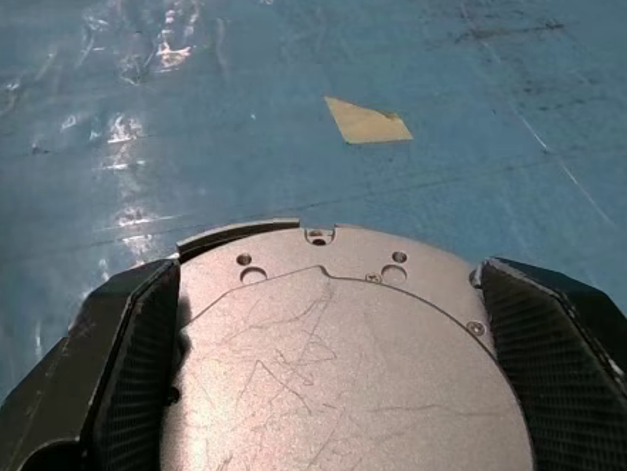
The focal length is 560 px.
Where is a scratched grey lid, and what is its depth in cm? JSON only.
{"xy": [347, 426], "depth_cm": 8.1}
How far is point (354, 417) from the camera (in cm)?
8.2
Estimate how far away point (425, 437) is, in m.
0.079
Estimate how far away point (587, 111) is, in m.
0.211
